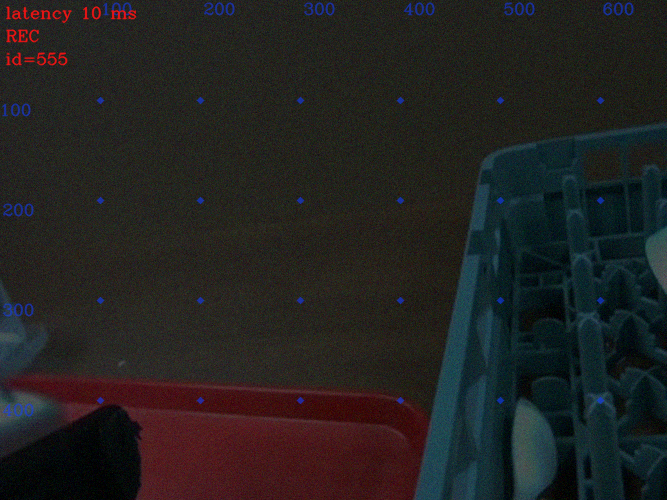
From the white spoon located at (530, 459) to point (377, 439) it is 11.3 cm.
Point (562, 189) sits 40.3 cm from the camera.
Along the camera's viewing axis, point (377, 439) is 35.6 cm out.
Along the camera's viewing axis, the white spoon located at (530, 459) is 26.3 cm out.
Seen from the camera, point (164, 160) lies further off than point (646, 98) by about 21.8 cm.
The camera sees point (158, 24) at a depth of 64.7 cm.
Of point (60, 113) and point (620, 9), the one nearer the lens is point (620, 9).
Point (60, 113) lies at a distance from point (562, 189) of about 61.1 cm.
